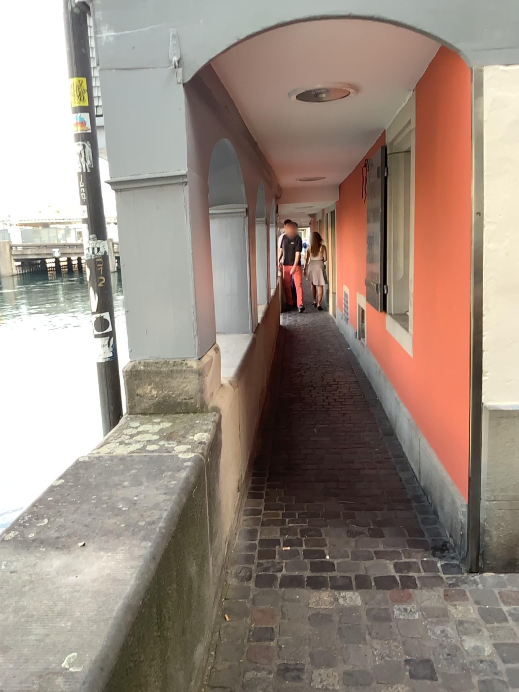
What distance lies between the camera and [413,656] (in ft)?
6.29

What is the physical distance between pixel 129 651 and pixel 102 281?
65.3 inches

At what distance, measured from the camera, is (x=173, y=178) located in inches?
90.0

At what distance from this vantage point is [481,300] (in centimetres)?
224

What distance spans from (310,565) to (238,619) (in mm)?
451

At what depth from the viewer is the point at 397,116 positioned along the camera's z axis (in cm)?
365

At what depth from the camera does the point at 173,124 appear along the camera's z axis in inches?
88.7

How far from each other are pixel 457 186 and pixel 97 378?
1.73 meters

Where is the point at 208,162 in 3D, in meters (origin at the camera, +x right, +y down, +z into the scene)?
(-0.30, -1.05, 3.33)

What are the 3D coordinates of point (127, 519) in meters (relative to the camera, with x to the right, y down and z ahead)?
(-0.35, 0.46, 1.51)

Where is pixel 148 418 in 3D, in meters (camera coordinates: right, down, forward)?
(-0.46, 0.31, 2.36)

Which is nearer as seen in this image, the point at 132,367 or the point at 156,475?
the point at 156,475

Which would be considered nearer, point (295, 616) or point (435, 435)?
point (295, 616)

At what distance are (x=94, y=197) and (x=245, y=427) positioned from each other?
200 cm

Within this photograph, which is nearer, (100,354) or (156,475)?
(156,475)

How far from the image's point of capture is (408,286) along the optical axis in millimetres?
3850

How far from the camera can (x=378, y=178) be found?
4.55 metres

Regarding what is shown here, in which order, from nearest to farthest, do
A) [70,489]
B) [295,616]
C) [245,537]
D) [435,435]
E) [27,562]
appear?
[27,562] → [70,489] → [295,616] → [245,537] → [435,435]

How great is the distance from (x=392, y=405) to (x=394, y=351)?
1.37 ft

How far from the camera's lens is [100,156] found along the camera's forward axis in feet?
7.86

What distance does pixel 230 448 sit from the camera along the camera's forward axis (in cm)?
276

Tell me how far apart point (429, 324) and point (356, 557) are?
1200 millimetres

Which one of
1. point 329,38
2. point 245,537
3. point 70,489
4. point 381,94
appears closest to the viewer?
point 70,489
